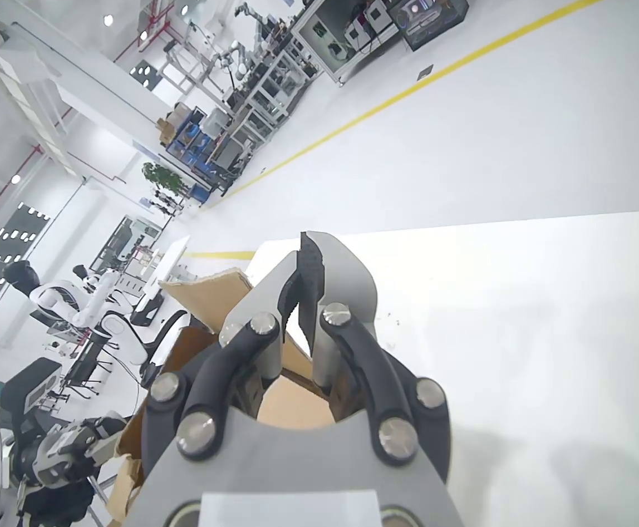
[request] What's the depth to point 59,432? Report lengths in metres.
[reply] I'd estimate 0.308 m.
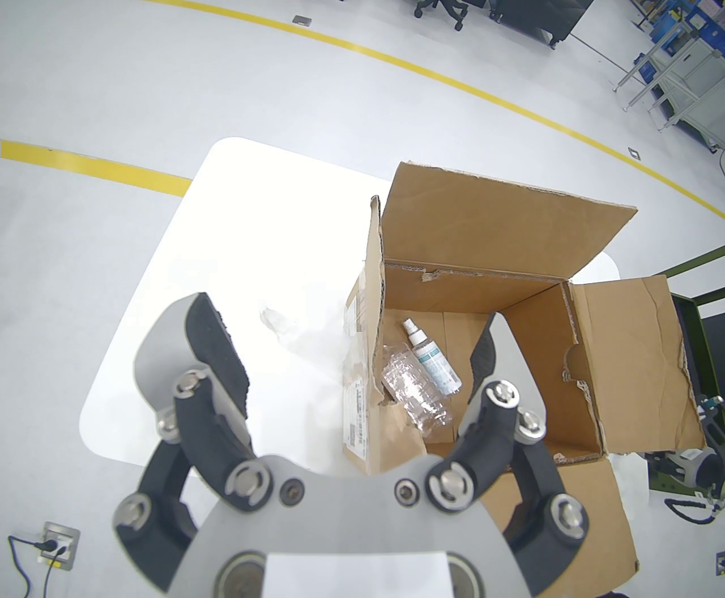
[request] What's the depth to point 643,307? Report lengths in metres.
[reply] I'd estimate 0.348 m.
